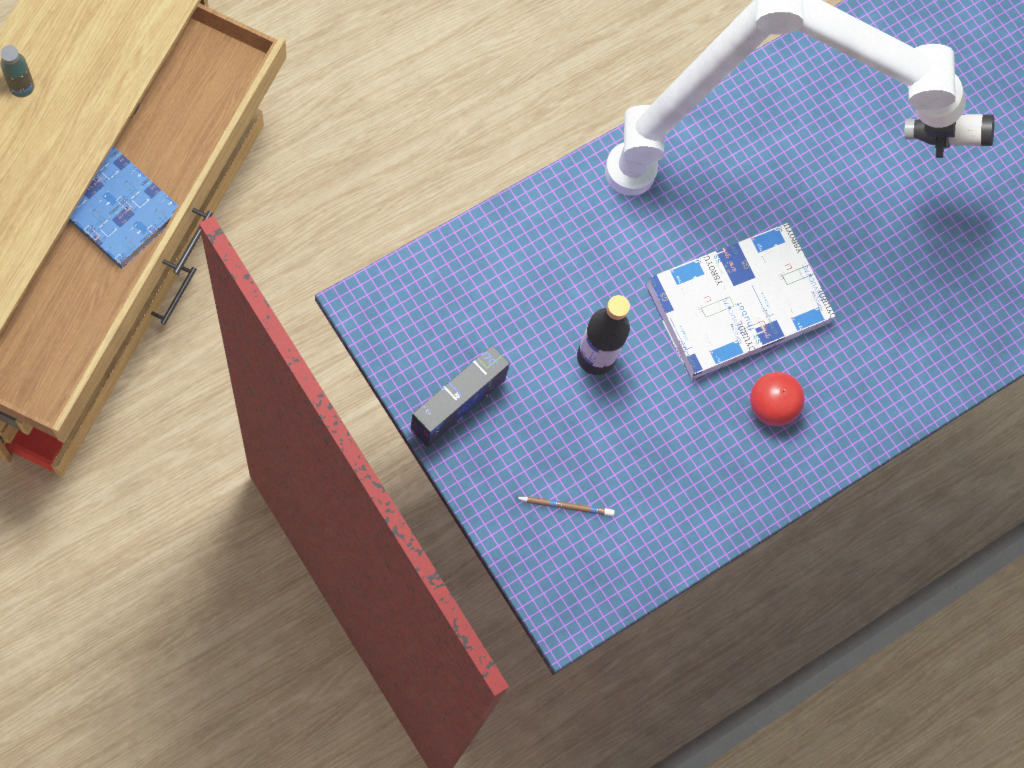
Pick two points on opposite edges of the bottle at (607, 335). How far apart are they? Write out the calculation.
Physical span ≈ 5.6 cm
Edge pixels: (588, 326), (623, 343)
Span in pixels = √((623 - 588)² + (343 - 326)²) = 39 px
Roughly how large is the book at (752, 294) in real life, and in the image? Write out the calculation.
Physical span ≈ 24.6 cm
Edge pixels: (667, 329), (811, 271)
Span in pixels = √((811 - 667)² + (329 - 271)²) = 155 px
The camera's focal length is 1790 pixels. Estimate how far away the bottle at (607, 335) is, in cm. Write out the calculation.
Depth = focal length · physical span / span in pixels = 1790 · 5.6 / 39 = 257.0 cm
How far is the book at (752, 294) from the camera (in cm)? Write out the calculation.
Depth = focal length · physical span / span in pixels = 1790 · 24.6 / 155 = 284.1 cm
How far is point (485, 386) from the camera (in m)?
2.610
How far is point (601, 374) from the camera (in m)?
2.711
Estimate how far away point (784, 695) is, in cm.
241.8
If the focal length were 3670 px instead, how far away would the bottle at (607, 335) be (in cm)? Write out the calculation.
Depth = focal length · physical span / span in pixels = 3670 · 5.6 / 39 = 527.0 cm
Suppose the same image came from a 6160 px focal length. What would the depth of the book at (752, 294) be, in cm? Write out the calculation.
Depth = focal length · physical span / span in pixels = 6160 · 24.6 / 155 = 977.7 cm
